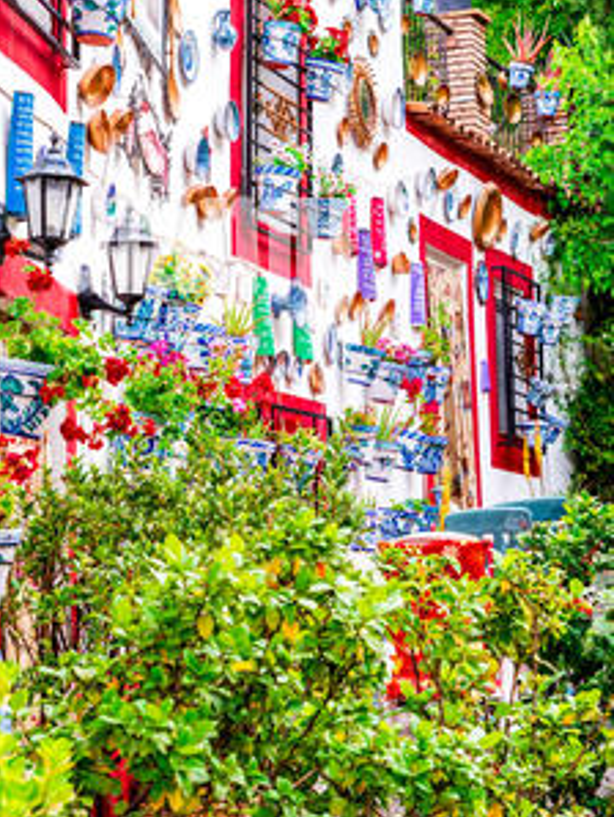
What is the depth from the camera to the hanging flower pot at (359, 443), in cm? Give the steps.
Edge pixels: (360, 424), (360, 467)
Real size across the line of sight ≈ 28.0 cm
Size in pixels = 467 - 424 = 43 px
Focal length ≈ 1850 px
Distance = focal length * real size / size in pixels = 1850 * 28.0 / 43 = 1204.7 cm
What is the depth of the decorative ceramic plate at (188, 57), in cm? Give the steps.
Edge pixels: (188, 29), (188, 85)
Real size across the line of sight ≈ 31.3 cm
Size in pixels = 85 - 29 = 56 px
Distance = focal length * real size / size in pixels = 1850 * 31.3 / 56 = 1034.0 cm
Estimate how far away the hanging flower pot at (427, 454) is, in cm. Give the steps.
Edge pixels: (429, 434), (429, 476)
Real size across the line of sight ≈ 29.8 cm
Size in pixels = 476 - 434 = 42 px
Distance = focal length * real size / size in pixels = 1850 * 29.8 / 42 = 1312.6 cm
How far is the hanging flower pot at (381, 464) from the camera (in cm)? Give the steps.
Edge pixels: (390, 440), (374, 482)
Real size across the line of sight ≈ 29.7 cm
Size in pixels = sqrt((390 - 374)^2 + (482 - 440)^2) = 45 px
Distance = focal length * real size / size in pixels = 1850 * 29.7 / 45 = 1221.0 cm
